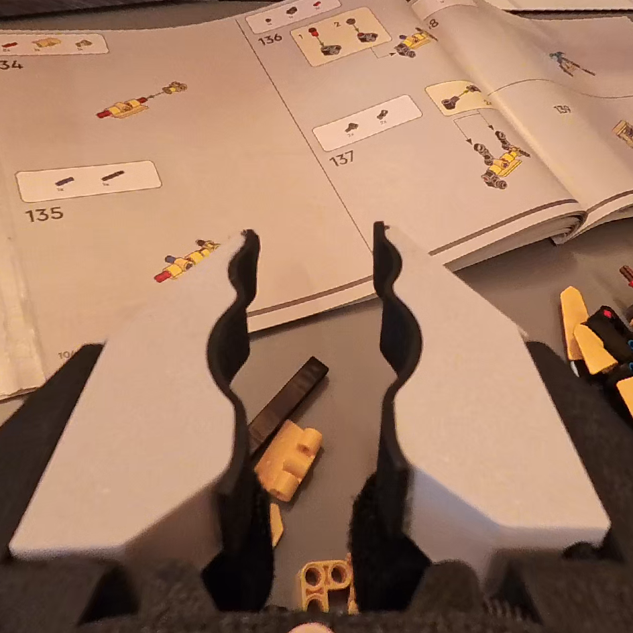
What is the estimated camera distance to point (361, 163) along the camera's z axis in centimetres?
25.2

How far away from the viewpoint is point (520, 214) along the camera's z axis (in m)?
0.237

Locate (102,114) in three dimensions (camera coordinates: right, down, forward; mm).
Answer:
(-98, -94, 244)

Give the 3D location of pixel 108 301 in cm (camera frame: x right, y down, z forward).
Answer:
(-7.5, -0.7, 19.6)

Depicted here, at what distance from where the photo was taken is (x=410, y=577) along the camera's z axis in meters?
0.169

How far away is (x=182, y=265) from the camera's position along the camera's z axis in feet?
0.696

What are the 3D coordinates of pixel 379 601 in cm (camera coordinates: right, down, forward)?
(1.9, 8.4, 16.7)

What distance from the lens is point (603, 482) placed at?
0.071m

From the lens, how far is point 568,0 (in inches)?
17.22

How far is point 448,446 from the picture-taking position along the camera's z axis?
0.076 m

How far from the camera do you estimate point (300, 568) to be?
0.170 metres

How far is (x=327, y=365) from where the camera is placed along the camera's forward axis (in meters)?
0.208
